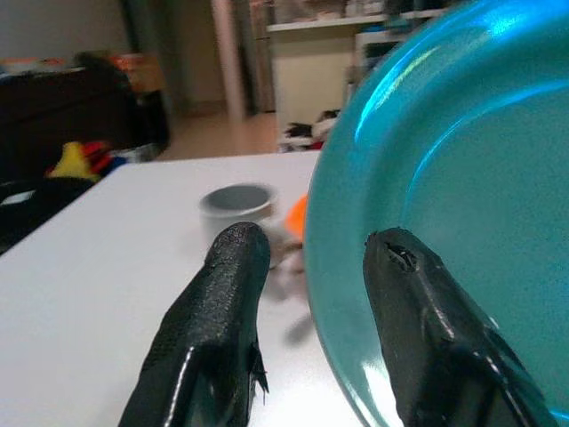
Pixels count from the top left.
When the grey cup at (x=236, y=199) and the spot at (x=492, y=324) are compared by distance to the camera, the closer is the spot at (x=492, y=324).
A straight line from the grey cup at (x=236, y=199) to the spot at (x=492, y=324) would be 14.3 in long.
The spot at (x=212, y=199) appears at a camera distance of 15.8 in.
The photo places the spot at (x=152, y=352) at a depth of 2.5 in.
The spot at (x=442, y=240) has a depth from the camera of 5.2 in.
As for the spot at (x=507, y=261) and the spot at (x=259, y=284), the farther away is the spot at (x=507, y=261).
